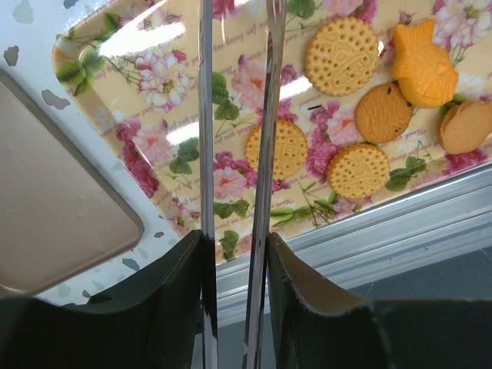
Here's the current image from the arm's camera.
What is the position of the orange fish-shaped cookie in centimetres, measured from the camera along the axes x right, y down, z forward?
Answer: (11.0, -7.2, 18.8)
